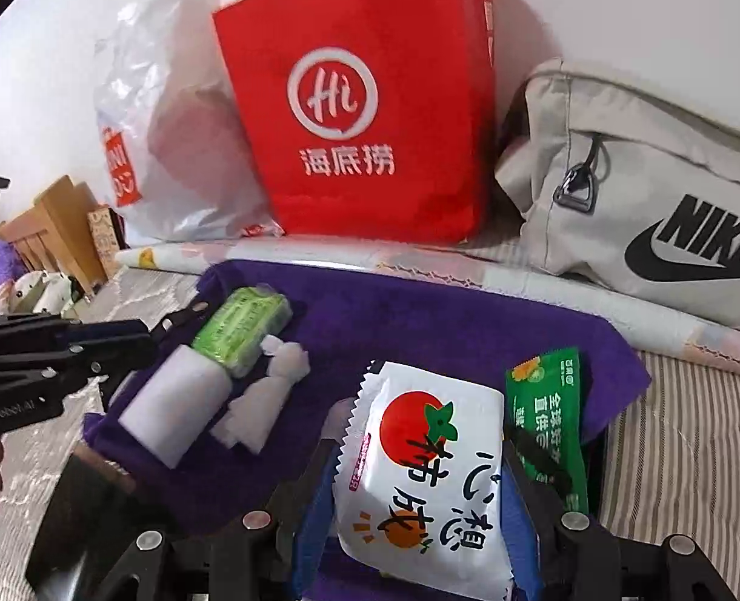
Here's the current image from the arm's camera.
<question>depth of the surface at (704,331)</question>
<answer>0.193 meters</answer>
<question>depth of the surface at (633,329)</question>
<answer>0.218 meters</answer>
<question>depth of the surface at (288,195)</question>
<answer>0.389 meters</answer>
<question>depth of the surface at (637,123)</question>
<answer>0.197 meters</answer>
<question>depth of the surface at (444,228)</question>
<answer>0.336 meters</answer>
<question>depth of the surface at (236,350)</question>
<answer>0.267 meters</answer>
